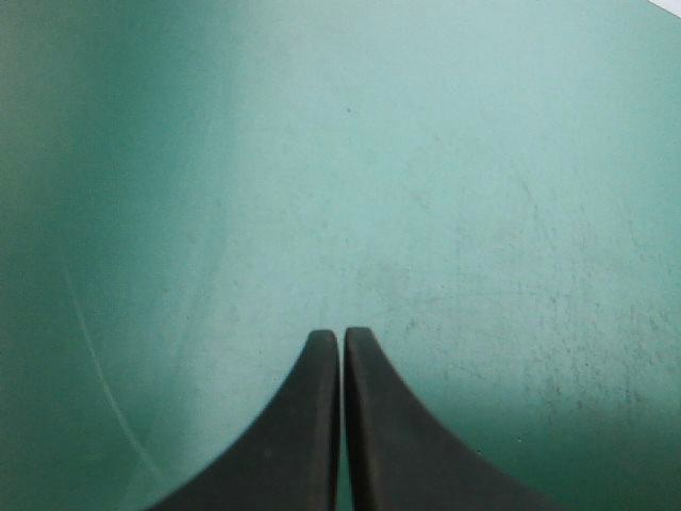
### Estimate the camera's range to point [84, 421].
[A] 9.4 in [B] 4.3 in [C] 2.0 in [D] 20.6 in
A

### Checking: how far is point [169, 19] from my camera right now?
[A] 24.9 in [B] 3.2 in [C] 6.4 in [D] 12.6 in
D

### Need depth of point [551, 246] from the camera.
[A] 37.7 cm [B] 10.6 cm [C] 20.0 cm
A

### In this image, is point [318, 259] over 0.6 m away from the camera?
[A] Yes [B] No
B

